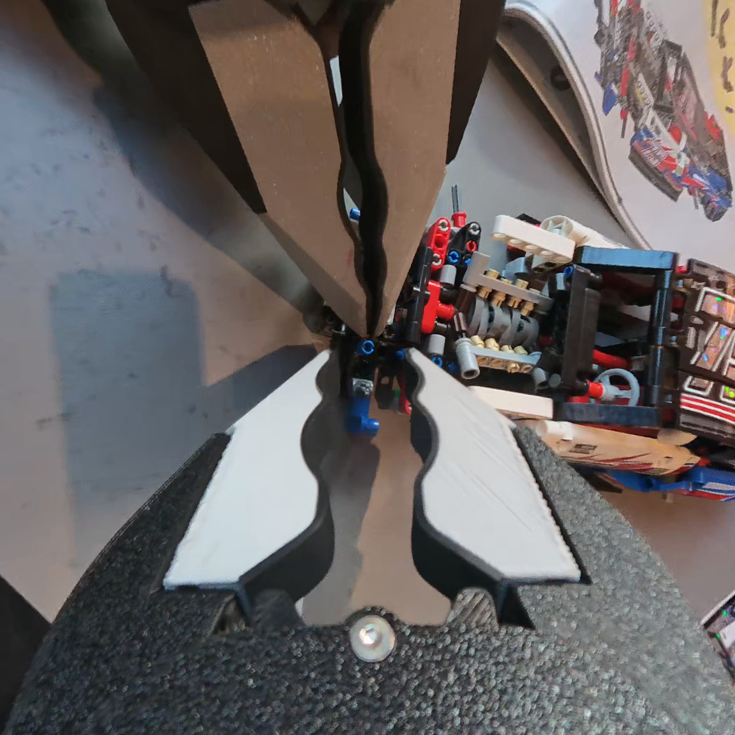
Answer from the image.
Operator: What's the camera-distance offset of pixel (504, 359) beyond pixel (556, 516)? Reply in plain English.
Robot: Pixel (504, 359) sits 9.3 centimeters further back.
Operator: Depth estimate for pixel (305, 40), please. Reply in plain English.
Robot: I'd estimate 9.1 centimeters.
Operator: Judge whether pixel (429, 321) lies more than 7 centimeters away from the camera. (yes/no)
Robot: Yes.
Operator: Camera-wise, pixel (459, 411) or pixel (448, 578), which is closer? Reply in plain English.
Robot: That would be pixel (448, 578).
